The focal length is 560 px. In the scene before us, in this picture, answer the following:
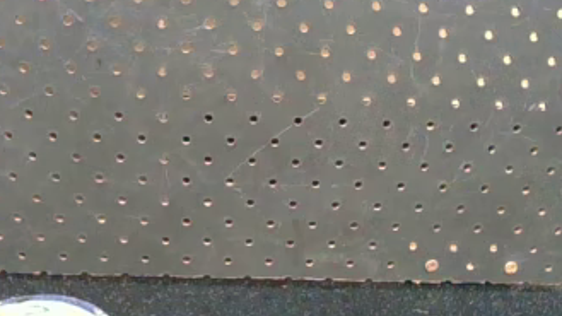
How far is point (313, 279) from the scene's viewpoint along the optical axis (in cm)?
35.2

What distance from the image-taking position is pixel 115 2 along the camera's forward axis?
0.984 ft

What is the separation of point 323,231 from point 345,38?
0.11 meters

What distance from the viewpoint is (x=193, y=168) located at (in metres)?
0.33

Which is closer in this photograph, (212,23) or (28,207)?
(212,23)

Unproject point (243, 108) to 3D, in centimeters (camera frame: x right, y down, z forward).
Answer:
(-2.2, -2.7, 31.9)

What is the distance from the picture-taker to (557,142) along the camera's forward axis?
337 mm

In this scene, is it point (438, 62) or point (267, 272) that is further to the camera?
point (267, 272)

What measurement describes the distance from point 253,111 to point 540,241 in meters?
0.20

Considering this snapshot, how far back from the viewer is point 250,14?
30.6 cm

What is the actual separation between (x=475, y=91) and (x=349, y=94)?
71 mm

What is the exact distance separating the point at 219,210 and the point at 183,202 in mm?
22

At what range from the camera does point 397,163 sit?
13.13 inches

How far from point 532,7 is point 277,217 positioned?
181 mm

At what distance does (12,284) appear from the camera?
0.33 meters

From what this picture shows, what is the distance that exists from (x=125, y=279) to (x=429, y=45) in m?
0.23

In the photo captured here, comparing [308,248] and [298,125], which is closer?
[298,125]

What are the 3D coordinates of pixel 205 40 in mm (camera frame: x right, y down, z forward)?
(-41, -63, 308)

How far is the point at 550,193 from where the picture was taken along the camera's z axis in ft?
1.13

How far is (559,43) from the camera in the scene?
0.32m

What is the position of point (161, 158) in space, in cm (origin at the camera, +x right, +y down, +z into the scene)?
(-7.0, 0.0, 32.5)
